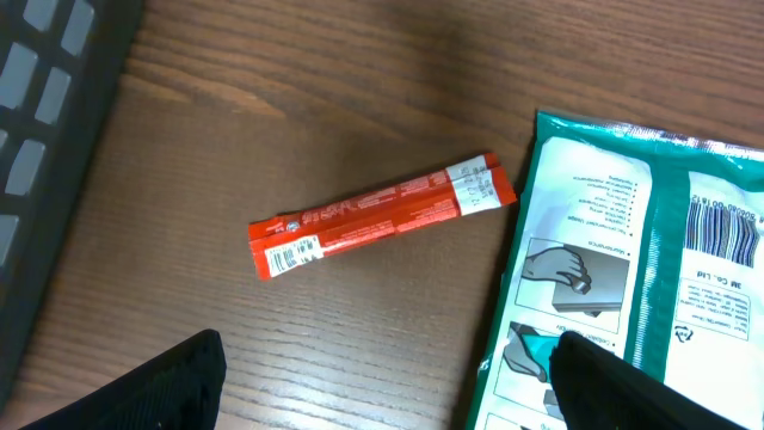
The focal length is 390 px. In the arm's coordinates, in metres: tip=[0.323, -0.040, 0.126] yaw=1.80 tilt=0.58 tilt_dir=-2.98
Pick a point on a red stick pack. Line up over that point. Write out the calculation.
Red stick pack: pixel (468, 189)
Where the gripper would land: (370, 300)
Gap right in the image ≈ 0.056 m
Gap up in the image ≈ 0.066 m
Image right, in the arm's axes = (cos(yaw), sin(yaw)) = (cos(1.80), sin(1.80)) = (-0.227, 0.974)
Image up, in the arm's axes = (-sin(yaw), cos(yaw)) = (-0.974, -0.227)
Move = gap right × image right + gap up × image up = 0.056 × (-0.227, 0.974) + 0.066 × (-0.974, -0.227) = (-0.077, 0.040) m
New position = tip + move = (0.323, -0.040) + (-0.077, 0.040) = (0.246, 0.000) m
Distance to move = √((-0.077)² + 0.040²) = 0.087 m
Lined up to begin with (within 0.02 m)? 0.087 ≥ 0.02, so no
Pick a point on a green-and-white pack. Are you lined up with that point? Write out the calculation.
Green-and-white pack: pixel (635, 268)
Where the gripper would land: (370, 300)
Gap right in the image ≈ 0.135 m
Gap up in the image ≈ 0.022 m
Image right, in the arm's axes = (cos(yaw), sin(yaw)) = (cos(1.80), sin(1.80)) = (-0.227, 0.974)
Image up, in the arm's axes = (-sin(yaw), cos(yaw)) = (-0.974, -0.227)
Move = gap right × image right + gap up × image up = 0.135 × (-0.227, 0.974) + 0.022 × (-0.974, -0.227) = (-0.052, 0.126) m
New position = tip + move = (0.323, -0.040) + (-0.052, 0.126) = (0.271, 0.086) m
Distance to move = √((-0.052)² + 0.126²) = 0.136 m
Lined up (within 0.02 m)? 0.136 ≥ 0.02, so no
